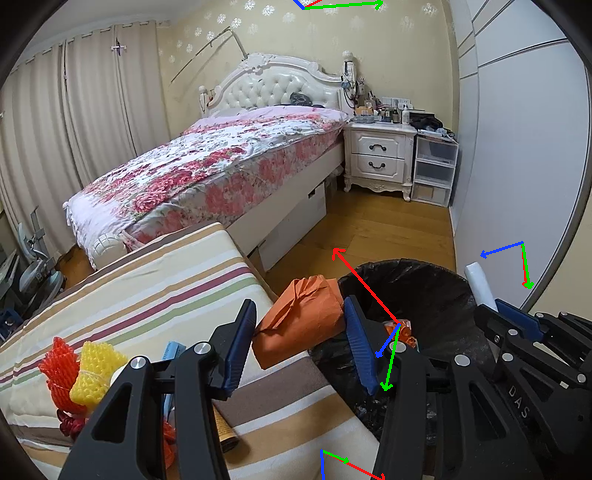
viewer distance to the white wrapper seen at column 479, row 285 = 131 mm
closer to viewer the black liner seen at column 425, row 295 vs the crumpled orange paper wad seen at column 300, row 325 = the crumpled orange paper wad
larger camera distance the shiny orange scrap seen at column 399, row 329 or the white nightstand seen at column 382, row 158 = the white nightstand
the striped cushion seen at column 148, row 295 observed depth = 230 mm
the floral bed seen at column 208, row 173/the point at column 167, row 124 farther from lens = the point at column 167, row 124
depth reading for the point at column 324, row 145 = 1311 mm
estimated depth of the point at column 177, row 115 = 2510 mm
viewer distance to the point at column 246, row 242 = 890 mm
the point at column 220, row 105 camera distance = 2179 mm
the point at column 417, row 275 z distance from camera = 328 mm
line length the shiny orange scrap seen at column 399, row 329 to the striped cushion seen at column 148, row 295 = 368 mm
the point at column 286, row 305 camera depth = 112 mm
